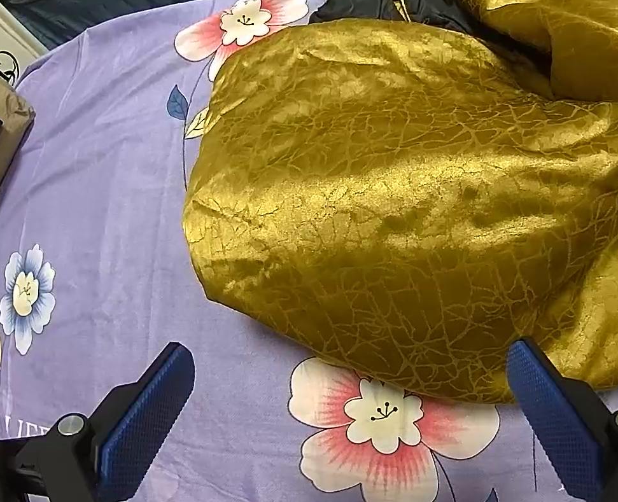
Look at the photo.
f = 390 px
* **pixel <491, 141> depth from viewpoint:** 0.17 metres.
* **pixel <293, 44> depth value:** 0.33 metres.
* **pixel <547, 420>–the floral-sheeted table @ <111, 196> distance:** 0.45 metres.
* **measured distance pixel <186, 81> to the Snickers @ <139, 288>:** Not in this picture.
